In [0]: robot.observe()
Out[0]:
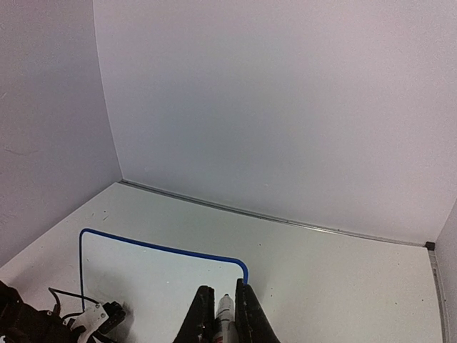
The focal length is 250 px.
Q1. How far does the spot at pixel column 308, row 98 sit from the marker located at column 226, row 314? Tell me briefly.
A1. Estimated: 21.0 in.

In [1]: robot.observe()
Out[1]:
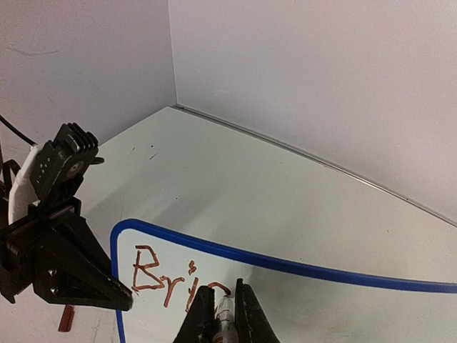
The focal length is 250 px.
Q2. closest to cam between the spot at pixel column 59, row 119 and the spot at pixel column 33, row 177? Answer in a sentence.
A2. The closer one is the spot at pixel column 33, row 177.

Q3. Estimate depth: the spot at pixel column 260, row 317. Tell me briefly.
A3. Close to 2.7 in.

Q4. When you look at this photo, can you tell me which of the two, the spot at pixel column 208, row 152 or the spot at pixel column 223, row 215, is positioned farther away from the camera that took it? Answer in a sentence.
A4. The spot at pixel column 208, row 152 is the farther one.

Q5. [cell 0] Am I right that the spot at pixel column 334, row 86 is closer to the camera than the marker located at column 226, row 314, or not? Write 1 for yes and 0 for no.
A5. 0

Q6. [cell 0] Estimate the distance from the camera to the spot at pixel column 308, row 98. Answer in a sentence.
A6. The camera is 20.7 in from the spot at pixel column 308, row 98.

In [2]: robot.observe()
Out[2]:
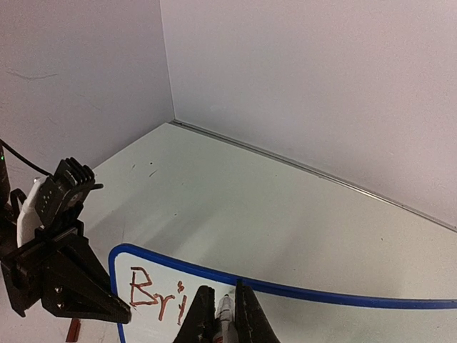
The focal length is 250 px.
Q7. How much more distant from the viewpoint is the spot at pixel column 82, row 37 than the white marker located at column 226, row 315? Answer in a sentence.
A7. The gap is 13.7 in.

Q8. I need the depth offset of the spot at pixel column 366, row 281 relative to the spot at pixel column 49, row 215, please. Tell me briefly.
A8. By about 6.6 in.

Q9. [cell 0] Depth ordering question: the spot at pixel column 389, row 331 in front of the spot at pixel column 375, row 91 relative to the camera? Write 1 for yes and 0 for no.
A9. 1

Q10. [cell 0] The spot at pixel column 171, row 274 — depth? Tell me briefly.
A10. Roughly 12.8 in.

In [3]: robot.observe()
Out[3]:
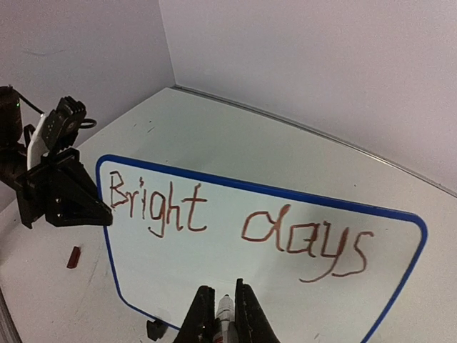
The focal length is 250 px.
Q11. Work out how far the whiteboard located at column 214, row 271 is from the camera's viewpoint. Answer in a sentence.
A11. The camera is 8.4 in from the whiteboard located at column 214, row 271.

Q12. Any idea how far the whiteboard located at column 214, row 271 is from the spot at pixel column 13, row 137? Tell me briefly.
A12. Around 11.0 in.

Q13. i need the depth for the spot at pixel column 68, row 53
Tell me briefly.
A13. 18.9 in.

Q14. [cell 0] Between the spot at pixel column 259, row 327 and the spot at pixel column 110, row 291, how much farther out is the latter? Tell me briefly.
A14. Close to 11.1 in.

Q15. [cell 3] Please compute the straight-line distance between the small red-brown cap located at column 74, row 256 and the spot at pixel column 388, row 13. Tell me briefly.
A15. Approximately 27.1 in.

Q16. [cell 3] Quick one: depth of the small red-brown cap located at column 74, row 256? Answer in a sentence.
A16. I'd say 14.2 in.

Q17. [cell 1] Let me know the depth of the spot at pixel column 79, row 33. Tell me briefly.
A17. Somewhere near 15.8 in.

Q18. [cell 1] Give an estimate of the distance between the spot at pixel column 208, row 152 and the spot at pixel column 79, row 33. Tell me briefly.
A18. Straight line: 15.4 in.

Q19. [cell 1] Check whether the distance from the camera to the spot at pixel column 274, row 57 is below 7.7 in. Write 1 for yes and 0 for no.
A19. 0

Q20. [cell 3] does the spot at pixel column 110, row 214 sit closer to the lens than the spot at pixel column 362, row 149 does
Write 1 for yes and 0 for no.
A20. 1

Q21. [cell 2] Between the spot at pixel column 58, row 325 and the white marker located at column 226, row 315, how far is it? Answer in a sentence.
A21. My estimate is 14.4 in.

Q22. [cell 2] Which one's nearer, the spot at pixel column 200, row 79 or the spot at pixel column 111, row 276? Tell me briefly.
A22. Going with the spot at pixel column 111, row 276.

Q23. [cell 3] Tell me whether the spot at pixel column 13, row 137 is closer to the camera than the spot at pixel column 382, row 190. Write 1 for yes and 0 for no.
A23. 1

